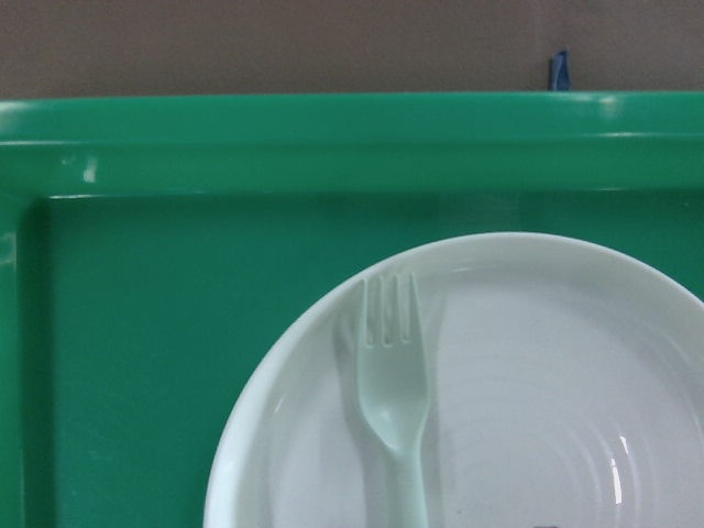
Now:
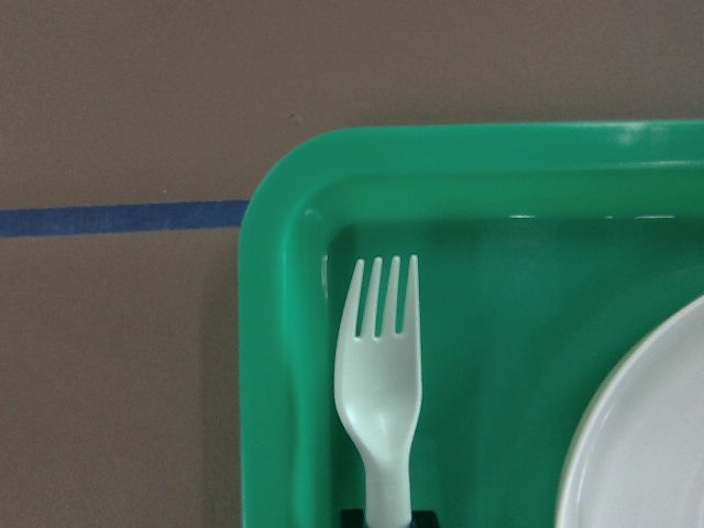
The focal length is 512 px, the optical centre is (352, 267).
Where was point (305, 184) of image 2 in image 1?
out of view
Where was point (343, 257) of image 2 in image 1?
[37, 233]
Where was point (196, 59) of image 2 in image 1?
out of view
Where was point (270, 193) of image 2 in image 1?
out of view
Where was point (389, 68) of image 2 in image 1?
[91, 36]
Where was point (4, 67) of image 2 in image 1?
out of view
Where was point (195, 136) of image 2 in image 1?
out of view
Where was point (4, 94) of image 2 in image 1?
out of view
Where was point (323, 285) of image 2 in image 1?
[15, 261]
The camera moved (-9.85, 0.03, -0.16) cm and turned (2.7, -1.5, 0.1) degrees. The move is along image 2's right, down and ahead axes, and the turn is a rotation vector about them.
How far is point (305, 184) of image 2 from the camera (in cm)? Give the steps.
Same point in image 1: out of view, so can't triangulate
Depth ≈ 14.8 cm
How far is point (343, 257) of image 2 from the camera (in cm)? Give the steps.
Same point in image 1: (37, 233)
Lens distortion: small
Corrected for the turn = (37, 233) rotated by (-2.7, 1.5, -0.1) degrees = (56, 258)
Shift in x = 56 - 343 = -287 px
Pixels from centre = 56 - 352 = -296 px
Depth = (focal length · move right - pixels from centre · move ahead) / shift = (512 · (-9.85) - (-296) · (-0.16)) / (-287) = (-5043.2 - 47.36) / (-287) = -5090.56 / (-287) = 17.7 cm
